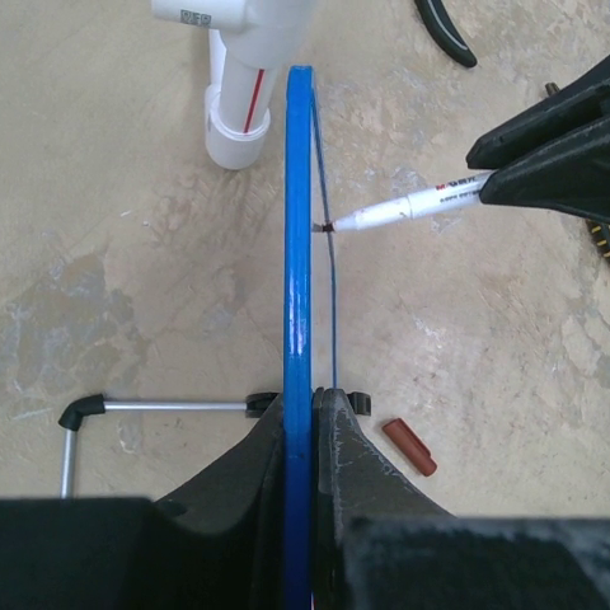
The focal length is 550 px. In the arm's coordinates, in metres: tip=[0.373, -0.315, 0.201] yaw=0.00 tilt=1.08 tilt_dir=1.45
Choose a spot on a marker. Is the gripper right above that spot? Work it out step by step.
Marker: at (451, 196)
Where the gripper would land: (256, 418)
Offset right in the picture ≈ 0.053 m
Offset up in the picture ≈ 0.074 m
Picture right, in the arm's axes = (cos(yaw), sin(yaw)) = (cos(0.00), sin(0.00)) = (1.000, 0.000)
Picture up, in the arm's axes = (-sin(yaw), cos(yaw)) = (0.000, 1.000)
Move = offset right × picture right + offset up × picture up = 0.053 × (1.000, 0.000) + 0.074 × (0.000, 1.000) = (0.053, 0.074) m
Goal = tip + move = (0.373, -0.315) + (0.053, 0.074) = (0.426, -0.241) m
Distance to move = √(0.053² + 0.074²) = 0.091 m
Lined up (within 0.02 m)? 0.091 ≥ 0.02, so no
